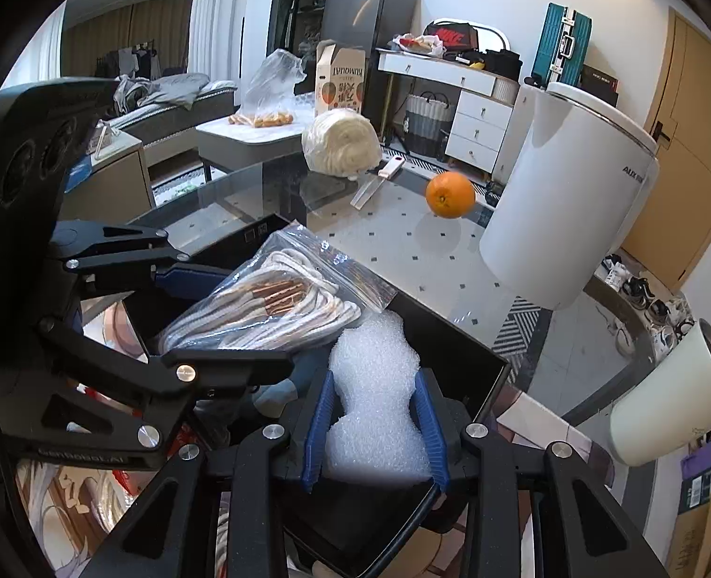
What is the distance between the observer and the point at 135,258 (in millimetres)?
112

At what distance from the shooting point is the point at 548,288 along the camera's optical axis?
0.836ft

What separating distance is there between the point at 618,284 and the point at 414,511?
1.599m

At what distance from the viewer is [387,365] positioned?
4.70 inches

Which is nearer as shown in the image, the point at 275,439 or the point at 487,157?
the point at 275,439

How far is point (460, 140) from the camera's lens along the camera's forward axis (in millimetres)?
1611

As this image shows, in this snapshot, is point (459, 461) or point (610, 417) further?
point (610, 417)

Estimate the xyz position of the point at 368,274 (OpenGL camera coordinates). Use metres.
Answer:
(0.007, 0.007, -0.152)

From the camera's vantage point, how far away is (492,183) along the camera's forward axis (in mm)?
1607

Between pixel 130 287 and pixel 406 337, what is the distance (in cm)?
14.9

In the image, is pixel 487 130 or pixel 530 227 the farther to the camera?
pixel 487 130

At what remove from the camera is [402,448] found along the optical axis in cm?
8.8

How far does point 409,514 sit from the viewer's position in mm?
77

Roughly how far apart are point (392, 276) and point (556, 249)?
0.166 metres

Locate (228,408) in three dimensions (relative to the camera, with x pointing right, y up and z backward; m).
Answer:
(-0.058, -0.053, -0.113)

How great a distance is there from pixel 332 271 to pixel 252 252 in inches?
2.90

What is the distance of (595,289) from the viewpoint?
311 millimetres

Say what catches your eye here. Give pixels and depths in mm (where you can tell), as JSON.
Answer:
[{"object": "black box", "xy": [459, 357], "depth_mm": 132}, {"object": "rope bag", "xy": [266, 305]}]
